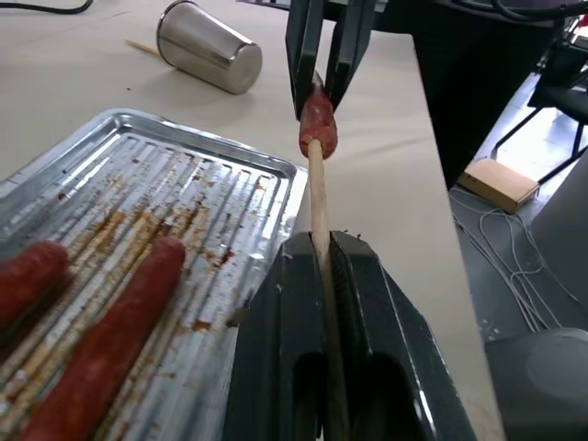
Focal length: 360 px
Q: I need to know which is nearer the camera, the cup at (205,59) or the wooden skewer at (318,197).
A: the wooden skewer
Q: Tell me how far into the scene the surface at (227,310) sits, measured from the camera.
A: 16.1 cm
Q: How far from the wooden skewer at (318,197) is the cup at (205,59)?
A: 28.6 cm
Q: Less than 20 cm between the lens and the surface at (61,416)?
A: yes
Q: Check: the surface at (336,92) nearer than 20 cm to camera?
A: yes
